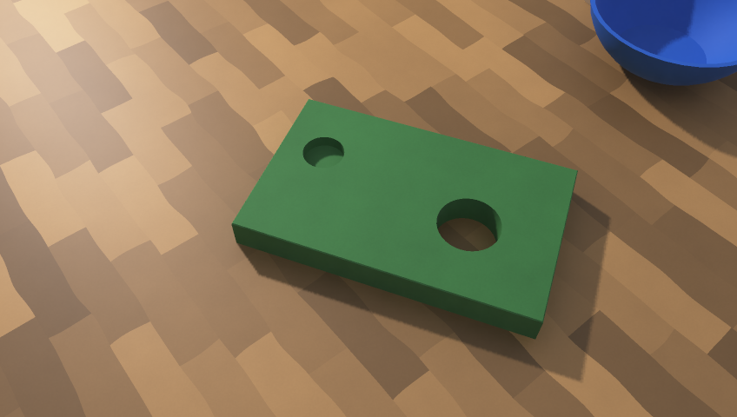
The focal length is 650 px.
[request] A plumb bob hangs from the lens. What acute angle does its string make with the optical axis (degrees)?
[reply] 38°.
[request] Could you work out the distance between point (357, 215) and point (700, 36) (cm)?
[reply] 28 cm.
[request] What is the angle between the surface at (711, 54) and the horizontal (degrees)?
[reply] 38°.
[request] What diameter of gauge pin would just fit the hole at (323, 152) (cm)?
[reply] 2 cm.
